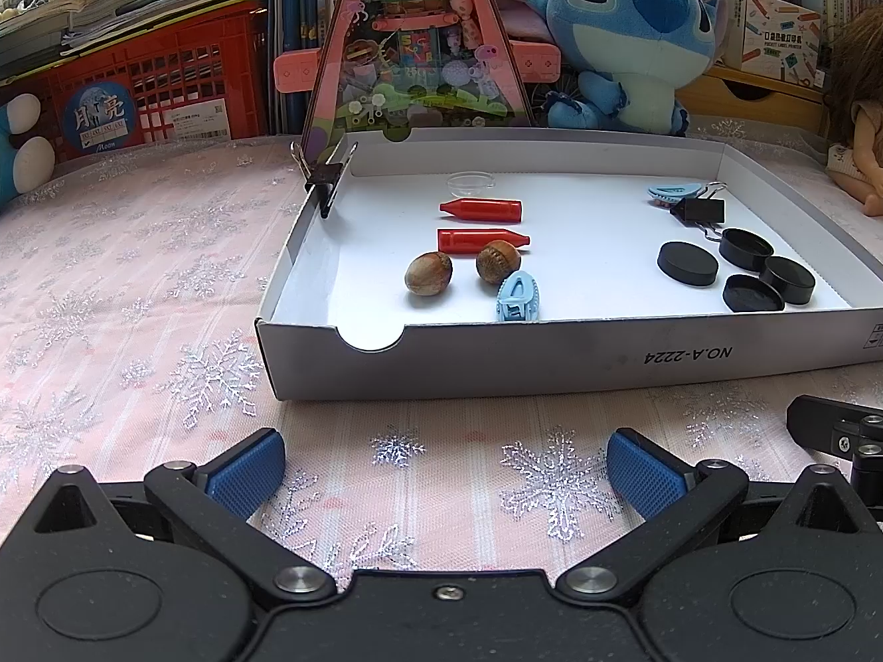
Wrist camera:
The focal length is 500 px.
For the Stitch plush near (623, 16) versus the brown nut near (427, 277), the deeper object is the Stitch plush.
To grasp the brown nut near (427, 277), the gripper must open about 0.020 meters.
A string stretched from the brown nut near (427, 277) to the Stitch plush near (623, 16) would measure 0.264 meters.
